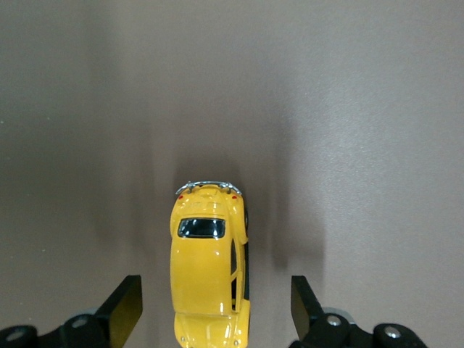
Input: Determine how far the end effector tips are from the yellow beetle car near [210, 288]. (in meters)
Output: 0.016 meters.
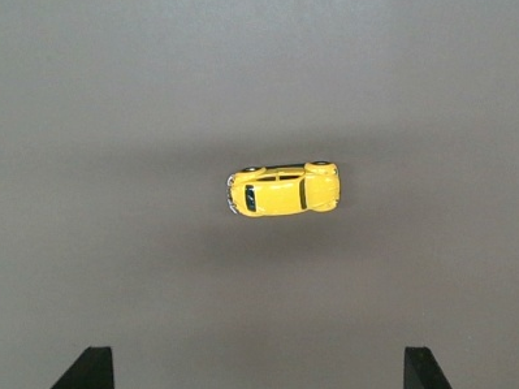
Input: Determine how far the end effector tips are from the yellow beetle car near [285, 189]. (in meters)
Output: 0.307 meters.
